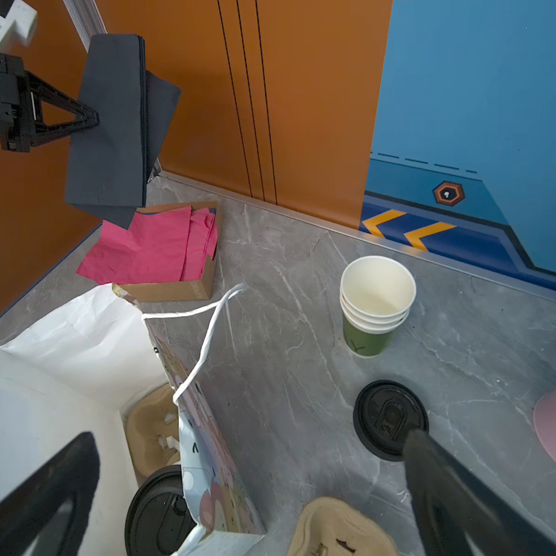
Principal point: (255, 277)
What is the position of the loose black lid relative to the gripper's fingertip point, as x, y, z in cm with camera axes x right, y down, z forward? (17.5, 12.5, 30.1)
